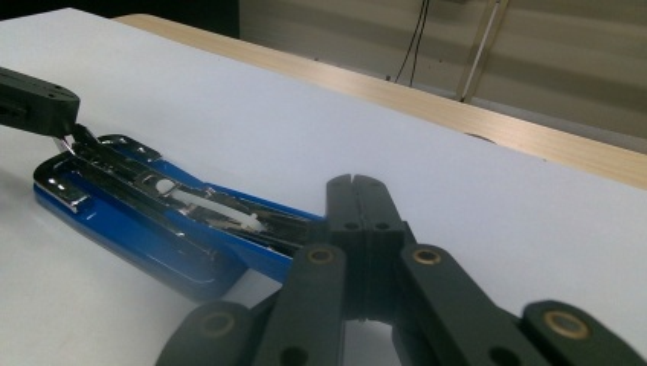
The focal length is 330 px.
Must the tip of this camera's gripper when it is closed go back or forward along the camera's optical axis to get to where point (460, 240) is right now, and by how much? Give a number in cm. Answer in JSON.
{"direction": "forward", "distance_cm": 6.6}

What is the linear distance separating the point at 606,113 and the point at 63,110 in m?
1.47

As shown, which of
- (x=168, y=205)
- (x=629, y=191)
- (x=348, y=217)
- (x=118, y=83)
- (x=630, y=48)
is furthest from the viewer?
(x=630, y=48)

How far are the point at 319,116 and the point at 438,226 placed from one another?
0.433 ft

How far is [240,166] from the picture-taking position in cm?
21.4

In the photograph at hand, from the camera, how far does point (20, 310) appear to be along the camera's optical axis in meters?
0.14

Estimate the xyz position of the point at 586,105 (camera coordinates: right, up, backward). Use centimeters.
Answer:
(91.2, 26.4, -113.7)

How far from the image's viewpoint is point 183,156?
0.719 feet

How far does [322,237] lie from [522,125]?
0.32 meters

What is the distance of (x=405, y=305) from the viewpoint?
0.07 meters

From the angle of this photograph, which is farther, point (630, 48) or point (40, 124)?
point (630, 48)

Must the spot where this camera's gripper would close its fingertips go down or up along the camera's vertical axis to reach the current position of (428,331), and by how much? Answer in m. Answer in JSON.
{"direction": "down", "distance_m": 0.018}

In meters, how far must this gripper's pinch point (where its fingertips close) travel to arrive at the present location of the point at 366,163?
0.12

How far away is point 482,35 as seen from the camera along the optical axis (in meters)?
1.16

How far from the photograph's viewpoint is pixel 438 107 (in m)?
0.34

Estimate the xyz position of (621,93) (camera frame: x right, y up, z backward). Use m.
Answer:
(0.975, 0.290, -1.075)

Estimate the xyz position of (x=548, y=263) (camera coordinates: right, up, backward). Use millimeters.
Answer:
(116, -42, -169)

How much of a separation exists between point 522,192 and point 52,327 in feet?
0.83

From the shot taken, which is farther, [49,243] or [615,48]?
[615,48]

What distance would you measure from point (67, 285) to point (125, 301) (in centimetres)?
2.8

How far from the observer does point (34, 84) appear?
0.16 meters

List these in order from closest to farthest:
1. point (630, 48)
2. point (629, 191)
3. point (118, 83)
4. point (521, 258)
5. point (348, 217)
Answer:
1. point (348, 217)
2. point (521, 258)
3. point (629, 191)
4. point (118, 83)
5. point (630, 48)

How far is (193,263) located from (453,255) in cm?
12.7

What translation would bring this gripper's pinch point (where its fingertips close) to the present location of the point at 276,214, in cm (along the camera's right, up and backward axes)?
(-2.6, -0.5, -1.1)

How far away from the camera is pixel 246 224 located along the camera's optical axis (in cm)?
12.2

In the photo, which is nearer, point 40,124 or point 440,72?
point 40,124

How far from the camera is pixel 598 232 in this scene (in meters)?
0.19
